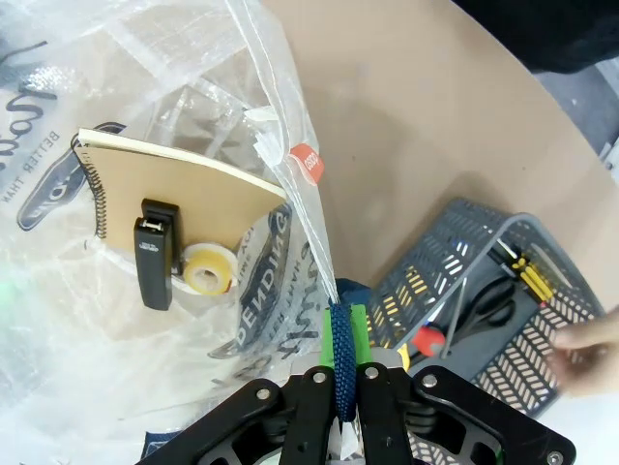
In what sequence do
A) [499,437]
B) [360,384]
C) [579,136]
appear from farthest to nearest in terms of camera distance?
[579,136]
[360,384]
[499,437]

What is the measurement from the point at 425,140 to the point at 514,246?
0.507ft

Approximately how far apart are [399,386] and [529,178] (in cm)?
34.3

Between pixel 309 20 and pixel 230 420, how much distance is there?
36.0 cm

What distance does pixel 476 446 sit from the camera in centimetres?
7.4

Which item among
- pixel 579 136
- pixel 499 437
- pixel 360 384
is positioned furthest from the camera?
pixel 579 136

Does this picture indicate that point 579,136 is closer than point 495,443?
No

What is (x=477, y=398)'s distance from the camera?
0.262ft

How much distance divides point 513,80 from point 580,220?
187 millimetres

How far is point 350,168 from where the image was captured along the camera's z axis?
0.350 metres

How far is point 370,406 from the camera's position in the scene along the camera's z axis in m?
0.083

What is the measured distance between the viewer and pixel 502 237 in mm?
346

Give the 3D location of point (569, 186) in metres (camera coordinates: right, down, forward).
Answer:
(0.312, -0.065, 0.328)

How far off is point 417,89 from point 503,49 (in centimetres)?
11.7

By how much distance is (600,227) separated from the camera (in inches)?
13.13

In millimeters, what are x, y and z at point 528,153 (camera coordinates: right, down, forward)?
(248, -97, 325)

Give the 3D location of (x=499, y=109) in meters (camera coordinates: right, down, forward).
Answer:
(0.209, -0.140, 0.317)

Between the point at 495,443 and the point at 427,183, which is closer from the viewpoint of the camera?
the point at 495,443

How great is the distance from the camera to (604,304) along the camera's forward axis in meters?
0.360

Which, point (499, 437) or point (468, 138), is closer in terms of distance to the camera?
point (499, 437)

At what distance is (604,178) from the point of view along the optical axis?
317 millimetres

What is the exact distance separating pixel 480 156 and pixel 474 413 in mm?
324

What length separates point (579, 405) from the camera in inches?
15.70
